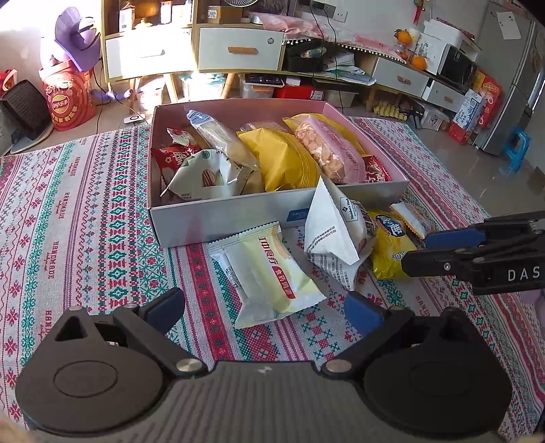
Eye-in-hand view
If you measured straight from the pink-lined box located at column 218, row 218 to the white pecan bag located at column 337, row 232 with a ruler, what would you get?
Roughly 8.8cm in a straight line.
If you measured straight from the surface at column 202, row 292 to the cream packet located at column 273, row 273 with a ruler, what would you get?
Roughly 5.4cm in a straight line.
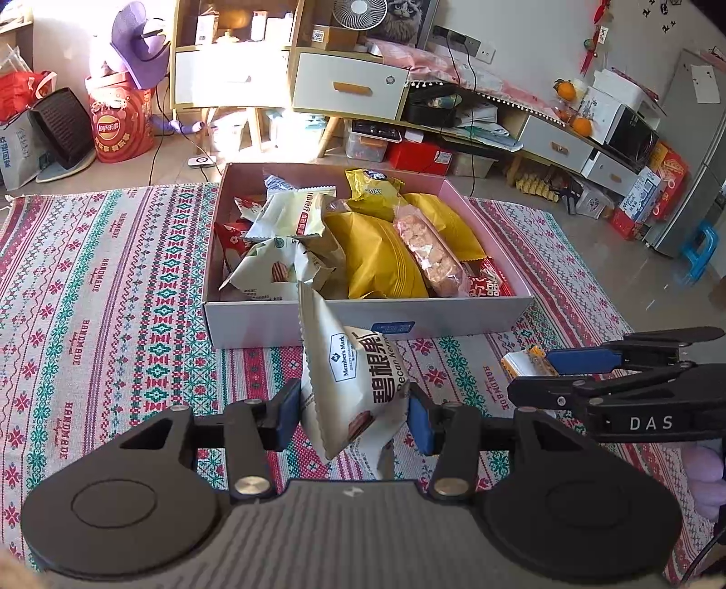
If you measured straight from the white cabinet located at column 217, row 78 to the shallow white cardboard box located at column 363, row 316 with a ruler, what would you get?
Roughly 102.9cm in a straight line.
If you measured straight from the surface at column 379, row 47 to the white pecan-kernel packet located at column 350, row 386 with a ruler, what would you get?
Roughly 117.8cm in a straight line.
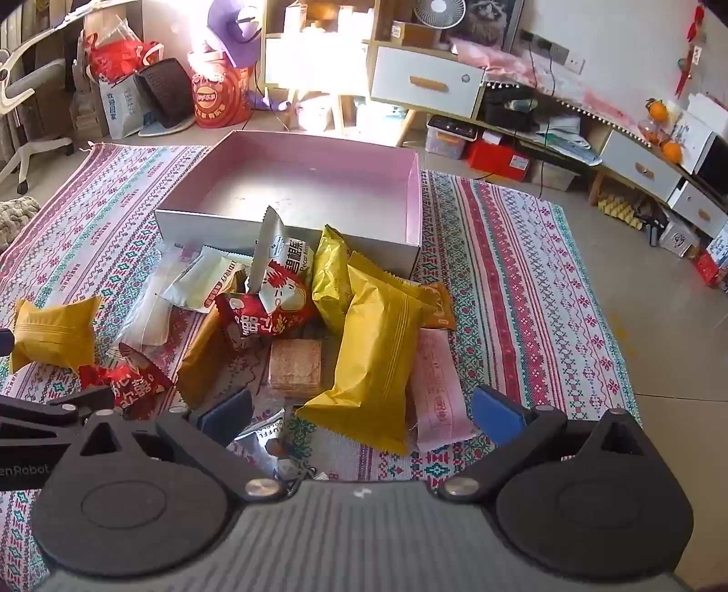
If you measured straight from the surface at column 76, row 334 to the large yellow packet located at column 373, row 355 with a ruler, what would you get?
Roughly 22.9cm in a straight line.
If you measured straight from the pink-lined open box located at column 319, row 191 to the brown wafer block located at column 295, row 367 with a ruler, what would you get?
Roughly 24.1cm in a straight line.
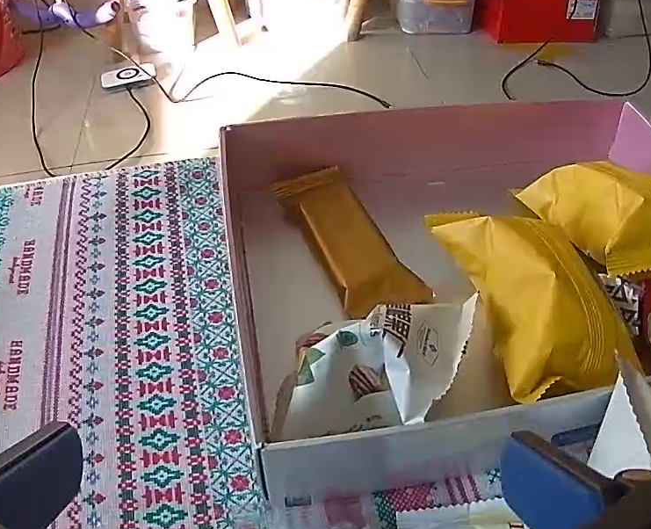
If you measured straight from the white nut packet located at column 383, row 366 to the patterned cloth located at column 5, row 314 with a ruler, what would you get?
Roughly 19.3cm in a straight line.
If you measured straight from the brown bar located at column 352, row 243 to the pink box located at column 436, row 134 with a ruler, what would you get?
Roughly 9.2cm in a straight line.
